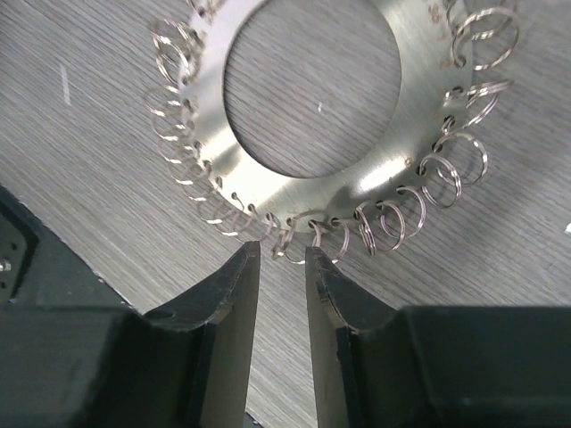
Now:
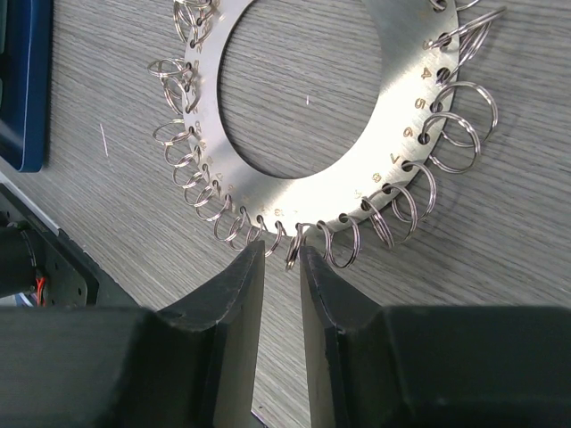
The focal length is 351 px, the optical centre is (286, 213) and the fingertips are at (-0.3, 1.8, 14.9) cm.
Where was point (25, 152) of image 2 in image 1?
out of view
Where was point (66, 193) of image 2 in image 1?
[1, 134]
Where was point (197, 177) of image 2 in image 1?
[186, 154]
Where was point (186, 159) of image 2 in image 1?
[174, 132]
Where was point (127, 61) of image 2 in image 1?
[109, 5]
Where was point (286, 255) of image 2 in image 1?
[273, 245]
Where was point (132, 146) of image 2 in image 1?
[104, 102]
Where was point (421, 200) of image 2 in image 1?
[407, 219]
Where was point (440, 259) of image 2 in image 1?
[412, 269]
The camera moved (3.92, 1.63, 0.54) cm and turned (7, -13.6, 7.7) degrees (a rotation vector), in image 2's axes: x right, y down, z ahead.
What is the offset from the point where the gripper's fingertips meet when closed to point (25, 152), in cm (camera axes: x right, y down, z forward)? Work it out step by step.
Match in image 1: out of view, so can't triangulate
Estimated depth ~ 28.1 cm
Right of the camera ~ -21.3 cm
Down from the camera ~ -4.9 cm
From the fingertips = (right, down, depth) - fingertips = (-21.3, -4.9, 28.1) - (-0.3, 1.8, 14.9) = (-21.0, -6.7, 13.2) cm
Between the fingers? no
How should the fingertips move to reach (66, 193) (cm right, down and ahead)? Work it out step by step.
Match in image 1: (1, 134)
Lens distortion: small
Corrected for the turn = (1, 134) rotated by (-7, 13.6, -7.7) degrees = (117, 214)
Disparity in x = 117 - 66 = 51 px
Pixels from centre = 117 - 286 = -169 px
Depth = (focal length * move right - pixels from centre * move ahead) / disparity = (351 * 3.92 - (-169) * 0.54) / 51 = (1375.92 - (-91.26)) / 51 = 1467.18 / 51 = 28.8 cm
Right of the camera ~ -18.3 cm
Down from the camera ~ -1.6 cm
From the fingertips = (right, down, depth) - fingertips = (-18.3, -1.6, 28.8) - (-0.3, 1.8, 14.9) = (-18.0, -3.4, 13.9) cm
Between the fingers? no
